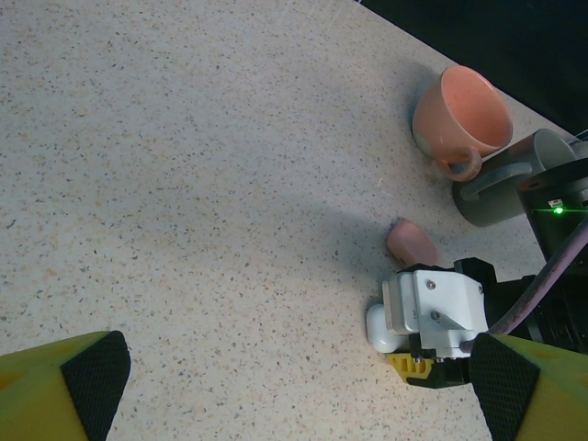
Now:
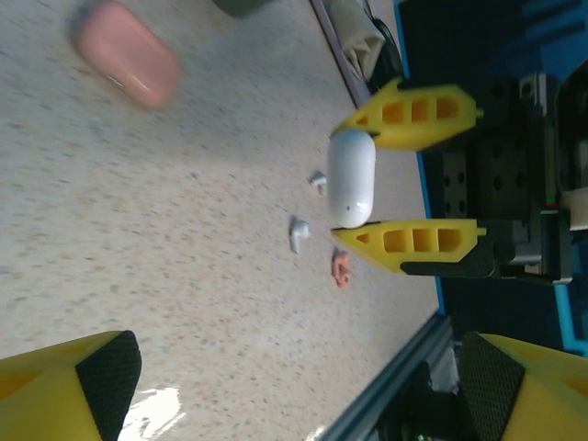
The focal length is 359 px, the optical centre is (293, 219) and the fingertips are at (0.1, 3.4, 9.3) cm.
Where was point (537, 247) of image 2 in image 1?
out of view
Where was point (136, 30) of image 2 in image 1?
[417, 234]
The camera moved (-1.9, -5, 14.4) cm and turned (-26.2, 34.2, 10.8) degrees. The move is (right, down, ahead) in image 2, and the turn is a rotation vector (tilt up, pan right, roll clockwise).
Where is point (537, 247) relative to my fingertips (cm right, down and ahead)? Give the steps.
Match in image 1: out of view, so can't triangulate
Depth: about 15.4 cm
Right of the camera = (x - centre x) * depth / focal length = (537 - 293) * 15.4 / 359 = 10.5 cm
Down from the camera = (y - centre y) * depth / focal length = (247 - 219) * 15.4 / 359 = 1.2 cm
Offset = (right, down, depth) - fingertips = (10.5, 1.2, 15.4) - (0.1, 3.4, 9.3) = (10.4, -2.2, 6.1) cm
Would the fingertips close on that exact spot? no
